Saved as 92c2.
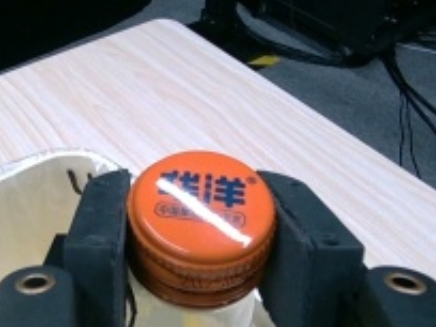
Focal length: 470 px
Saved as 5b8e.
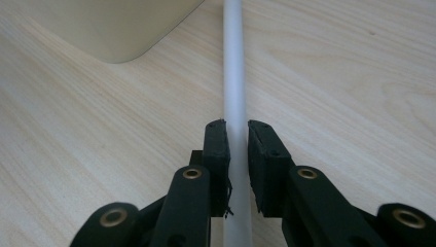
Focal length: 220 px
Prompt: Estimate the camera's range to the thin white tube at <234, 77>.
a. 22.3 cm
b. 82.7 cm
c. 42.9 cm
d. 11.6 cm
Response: d

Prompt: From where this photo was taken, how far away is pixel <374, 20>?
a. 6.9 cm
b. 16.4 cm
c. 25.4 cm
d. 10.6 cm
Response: b

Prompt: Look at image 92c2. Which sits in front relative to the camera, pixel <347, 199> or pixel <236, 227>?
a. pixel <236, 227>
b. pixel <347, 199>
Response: a

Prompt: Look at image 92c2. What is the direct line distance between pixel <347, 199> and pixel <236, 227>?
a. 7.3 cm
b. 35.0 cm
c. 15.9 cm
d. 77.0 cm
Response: b

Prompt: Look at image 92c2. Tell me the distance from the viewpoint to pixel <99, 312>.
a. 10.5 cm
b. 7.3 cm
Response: b

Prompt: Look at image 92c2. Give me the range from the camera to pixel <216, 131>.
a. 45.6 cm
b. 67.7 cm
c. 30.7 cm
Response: a

